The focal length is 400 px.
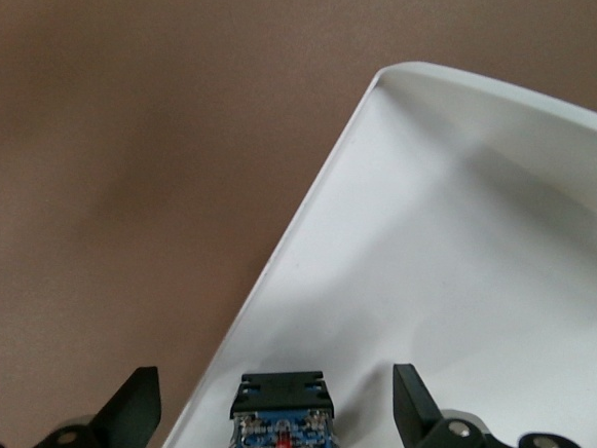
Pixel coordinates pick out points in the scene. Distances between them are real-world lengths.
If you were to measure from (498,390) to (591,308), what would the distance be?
5.2cm

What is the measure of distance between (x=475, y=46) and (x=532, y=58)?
0.045m

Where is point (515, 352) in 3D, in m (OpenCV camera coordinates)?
(0.092, 0.055, 0.167)

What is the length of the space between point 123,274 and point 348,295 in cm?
20.7

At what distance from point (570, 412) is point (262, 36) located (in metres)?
0.284

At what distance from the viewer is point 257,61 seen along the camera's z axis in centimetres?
28.7

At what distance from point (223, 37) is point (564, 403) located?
294 mm

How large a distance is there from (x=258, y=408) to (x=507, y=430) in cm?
11.2

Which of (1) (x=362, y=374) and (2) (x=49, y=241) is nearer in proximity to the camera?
(1) (x=362, y=374)

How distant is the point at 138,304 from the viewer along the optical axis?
306 millimetres

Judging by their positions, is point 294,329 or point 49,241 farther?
point 49,241

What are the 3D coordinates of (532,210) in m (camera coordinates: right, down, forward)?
(0.095, -0.006, 0.158)

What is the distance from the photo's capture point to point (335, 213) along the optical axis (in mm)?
160

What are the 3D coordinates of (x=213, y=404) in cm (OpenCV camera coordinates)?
(-3.5, 7.4, 16.3)

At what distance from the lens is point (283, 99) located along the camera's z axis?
29.1cm

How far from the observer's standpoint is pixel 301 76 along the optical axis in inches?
11.39

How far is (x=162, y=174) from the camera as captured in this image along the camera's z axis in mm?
295

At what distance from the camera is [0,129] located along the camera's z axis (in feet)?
0.944

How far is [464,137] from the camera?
15.2 centimetres

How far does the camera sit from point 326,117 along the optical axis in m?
0.293

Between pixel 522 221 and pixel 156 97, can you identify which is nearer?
pixel 522 221
